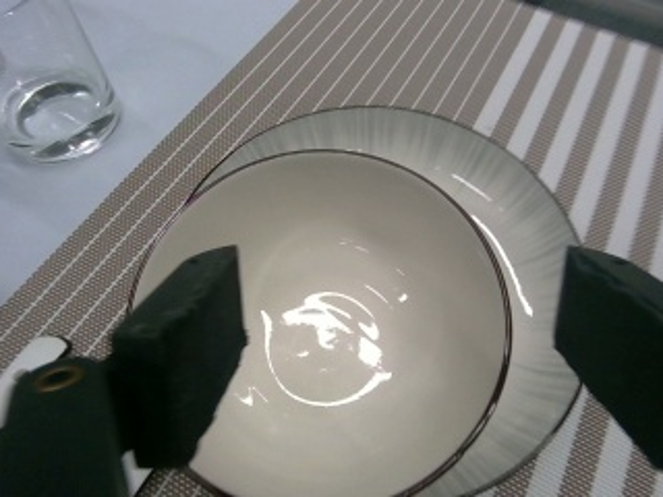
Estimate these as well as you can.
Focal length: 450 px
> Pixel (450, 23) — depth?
30.5 centimeters
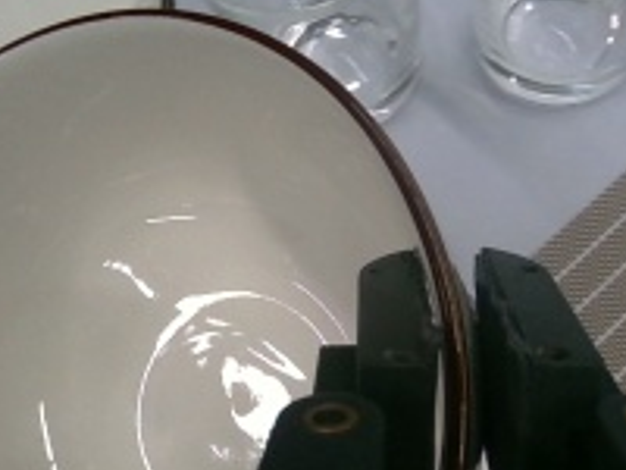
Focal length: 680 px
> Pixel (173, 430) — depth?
14.9 centimeters
